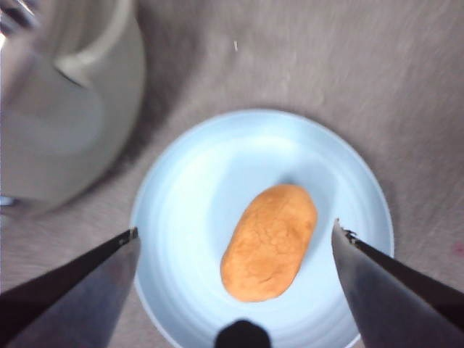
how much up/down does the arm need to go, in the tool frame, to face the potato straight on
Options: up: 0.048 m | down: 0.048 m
down: 0.048 m

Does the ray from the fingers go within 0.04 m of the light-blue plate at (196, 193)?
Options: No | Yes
No

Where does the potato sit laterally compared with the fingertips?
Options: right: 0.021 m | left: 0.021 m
right: 0.021 m

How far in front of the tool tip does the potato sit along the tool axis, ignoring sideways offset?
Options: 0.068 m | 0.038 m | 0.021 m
0.068 m

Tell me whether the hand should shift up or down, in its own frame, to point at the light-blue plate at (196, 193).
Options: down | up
down

